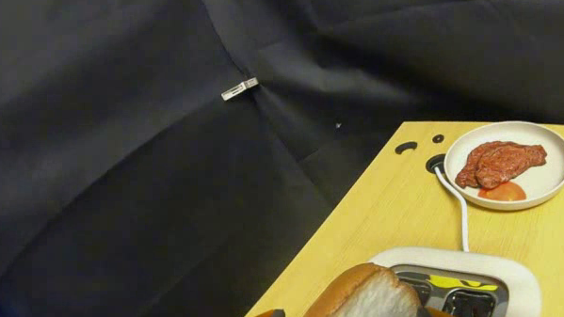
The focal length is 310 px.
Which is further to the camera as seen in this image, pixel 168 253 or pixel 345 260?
pixel 168 253

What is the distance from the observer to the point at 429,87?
57.7 centimetres

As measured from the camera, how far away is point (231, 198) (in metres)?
0.79

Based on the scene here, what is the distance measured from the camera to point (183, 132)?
0.74 meters

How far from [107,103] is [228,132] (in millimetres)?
333

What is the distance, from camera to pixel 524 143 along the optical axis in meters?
0.38

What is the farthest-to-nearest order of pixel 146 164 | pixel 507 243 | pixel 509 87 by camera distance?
1. pixel 146 164
2. pixel 509 87
3. pixel 507 243

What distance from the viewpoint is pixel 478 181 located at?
371 mm

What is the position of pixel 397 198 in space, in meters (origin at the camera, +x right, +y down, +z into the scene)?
(0.179, 0.070, 0.454)

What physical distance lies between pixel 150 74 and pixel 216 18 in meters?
0.26

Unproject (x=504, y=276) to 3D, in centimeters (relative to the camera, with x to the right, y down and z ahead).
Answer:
(11.4, 7.1, 12.0)

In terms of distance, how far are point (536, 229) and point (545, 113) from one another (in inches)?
12.27

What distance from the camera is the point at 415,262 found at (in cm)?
16.3

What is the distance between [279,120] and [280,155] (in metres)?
0.11

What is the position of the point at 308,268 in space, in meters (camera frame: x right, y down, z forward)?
(0.033, 0.182, 0.421)

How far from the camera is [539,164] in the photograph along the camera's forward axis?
0.34 metres

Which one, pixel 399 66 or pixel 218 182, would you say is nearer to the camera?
pixel 399 66

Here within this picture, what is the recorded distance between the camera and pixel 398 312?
0.12 meters

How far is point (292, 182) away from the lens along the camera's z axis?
35.51 inches

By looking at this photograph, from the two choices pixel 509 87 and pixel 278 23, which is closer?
pixel 509 87

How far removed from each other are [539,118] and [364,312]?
1.879 feet

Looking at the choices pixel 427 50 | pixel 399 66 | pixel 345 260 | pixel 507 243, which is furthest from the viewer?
pixel 399 66

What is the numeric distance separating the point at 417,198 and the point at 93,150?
663 millimetres
